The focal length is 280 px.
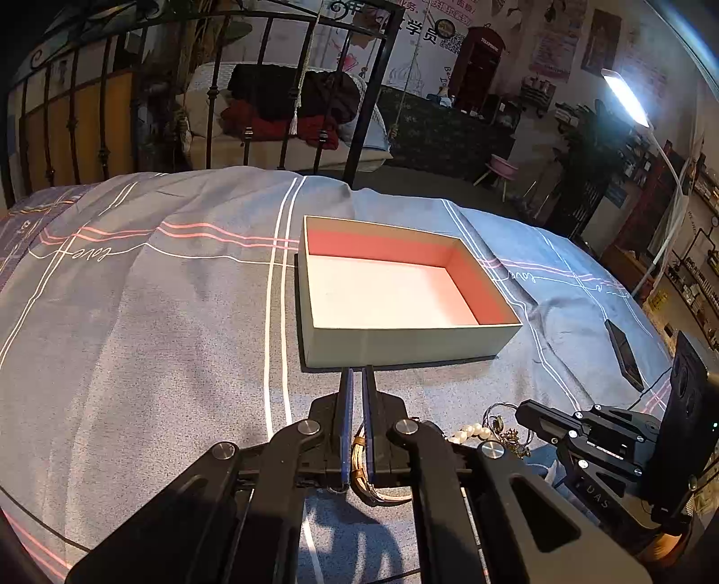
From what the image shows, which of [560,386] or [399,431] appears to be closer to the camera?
[399,431]

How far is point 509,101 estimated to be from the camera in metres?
2.208

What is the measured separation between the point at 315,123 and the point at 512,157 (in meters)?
2.702

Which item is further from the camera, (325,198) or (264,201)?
(325,198)

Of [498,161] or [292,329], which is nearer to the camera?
[292,329]

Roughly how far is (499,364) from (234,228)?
0.329 meters

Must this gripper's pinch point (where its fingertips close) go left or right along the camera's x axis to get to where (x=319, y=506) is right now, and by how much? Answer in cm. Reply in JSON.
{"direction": "left", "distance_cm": 2.3}

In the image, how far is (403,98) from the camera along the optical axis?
185.7 cm

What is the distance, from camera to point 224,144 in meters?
0.977

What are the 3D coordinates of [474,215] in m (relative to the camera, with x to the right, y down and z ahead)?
(0.246, -0.185, 0.530)

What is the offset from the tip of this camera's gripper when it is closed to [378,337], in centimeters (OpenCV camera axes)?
(1.4, -1.1, 6.0)

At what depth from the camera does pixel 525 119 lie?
2.301 metres

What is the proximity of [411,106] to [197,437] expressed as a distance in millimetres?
2596

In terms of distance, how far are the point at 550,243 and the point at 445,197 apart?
5.478ft

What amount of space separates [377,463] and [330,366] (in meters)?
0.145

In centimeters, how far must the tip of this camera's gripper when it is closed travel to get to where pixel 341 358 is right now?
7.0

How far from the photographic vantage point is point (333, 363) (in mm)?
203

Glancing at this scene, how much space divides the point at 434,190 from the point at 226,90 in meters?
1.737

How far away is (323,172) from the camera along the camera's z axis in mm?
1288

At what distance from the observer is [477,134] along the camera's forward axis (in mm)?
2322

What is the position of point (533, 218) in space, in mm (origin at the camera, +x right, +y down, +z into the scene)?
(1834, -882, 2381)

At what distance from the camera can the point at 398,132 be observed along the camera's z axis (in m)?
2.076

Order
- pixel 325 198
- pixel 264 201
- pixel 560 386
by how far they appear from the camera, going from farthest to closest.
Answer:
1. pixel 325 198
2. pixel 264 201
3. pixel 560 386

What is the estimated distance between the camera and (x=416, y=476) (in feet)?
0.180

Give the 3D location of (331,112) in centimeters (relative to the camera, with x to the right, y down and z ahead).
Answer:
(-14.6, -103.0, 123.6)

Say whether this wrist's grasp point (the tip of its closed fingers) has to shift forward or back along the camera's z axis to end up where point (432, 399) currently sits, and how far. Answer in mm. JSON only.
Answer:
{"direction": "forward", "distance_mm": 75}

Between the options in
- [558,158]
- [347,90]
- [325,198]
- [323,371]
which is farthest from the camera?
[558,158]
